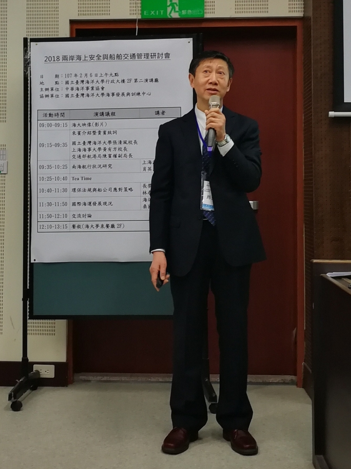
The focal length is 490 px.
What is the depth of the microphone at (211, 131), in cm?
194.0
